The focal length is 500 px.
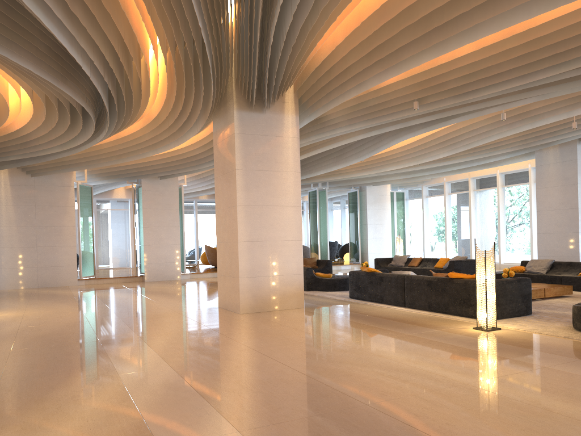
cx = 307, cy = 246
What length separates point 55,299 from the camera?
12.2 m

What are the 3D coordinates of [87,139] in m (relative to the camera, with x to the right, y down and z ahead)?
(-4.66, -2.27, 10.61)

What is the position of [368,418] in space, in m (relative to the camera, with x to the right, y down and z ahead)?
(0.41, 1.17, 3.44)

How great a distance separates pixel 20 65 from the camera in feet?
20.4

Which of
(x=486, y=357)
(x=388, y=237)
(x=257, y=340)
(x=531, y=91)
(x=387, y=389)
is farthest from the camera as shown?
(x=388, y=237)

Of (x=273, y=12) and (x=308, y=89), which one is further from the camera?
(x=308, y=89)

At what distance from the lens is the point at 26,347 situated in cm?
628

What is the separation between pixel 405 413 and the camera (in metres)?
3.53

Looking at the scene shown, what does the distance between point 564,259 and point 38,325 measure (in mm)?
12317

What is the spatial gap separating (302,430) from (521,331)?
4160 mm

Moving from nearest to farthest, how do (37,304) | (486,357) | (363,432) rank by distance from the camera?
(363,432) → (486,357) → (37,304)

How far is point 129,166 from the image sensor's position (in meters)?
16.4

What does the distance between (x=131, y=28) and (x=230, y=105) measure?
2.26 meters

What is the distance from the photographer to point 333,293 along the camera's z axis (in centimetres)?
1159

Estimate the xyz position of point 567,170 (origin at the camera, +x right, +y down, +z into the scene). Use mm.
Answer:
(6790, -2013, 13153)

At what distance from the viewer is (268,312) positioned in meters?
8.82

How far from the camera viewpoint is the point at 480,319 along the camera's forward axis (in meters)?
6.60

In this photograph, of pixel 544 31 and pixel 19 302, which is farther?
pixel 19 302

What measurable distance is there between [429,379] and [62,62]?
635 centimetres

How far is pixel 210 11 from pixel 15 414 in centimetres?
422

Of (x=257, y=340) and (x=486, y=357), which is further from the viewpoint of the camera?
(x=257, y=340)

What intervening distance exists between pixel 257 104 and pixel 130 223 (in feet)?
56.1

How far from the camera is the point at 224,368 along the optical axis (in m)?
4.94
